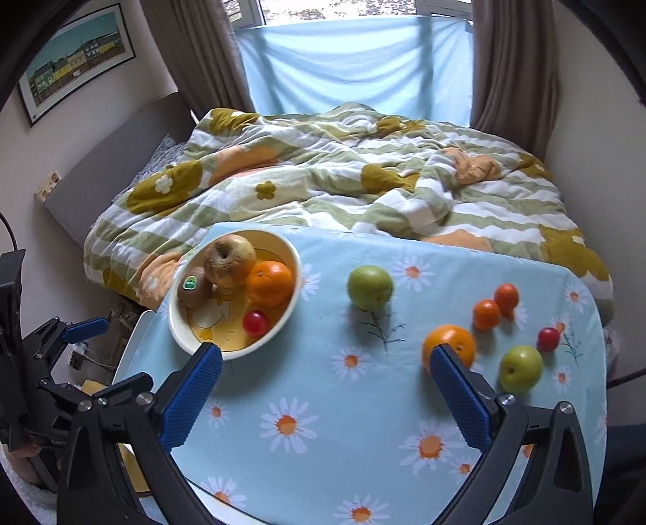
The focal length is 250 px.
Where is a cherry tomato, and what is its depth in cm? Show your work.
Pixel: (255, 322)
Edge pixels: (245, 331), (266, 317)
Size in pixels = √((266 − 245)² + (331 − 317)²) = 25 px
Actual size ≈ 2.9 cm
Distance from the camera = focal length × actual size / size in pixels = 250 × 2.9 / 25 = 29.0 cm
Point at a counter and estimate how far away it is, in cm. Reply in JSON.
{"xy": [307, 387], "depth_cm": 25.2}
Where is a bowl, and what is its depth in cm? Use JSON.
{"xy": [295, 259], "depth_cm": 30.7}
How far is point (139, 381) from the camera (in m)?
0.129
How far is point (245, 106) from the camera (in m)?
1.172
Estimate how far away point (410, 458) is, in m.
0.189
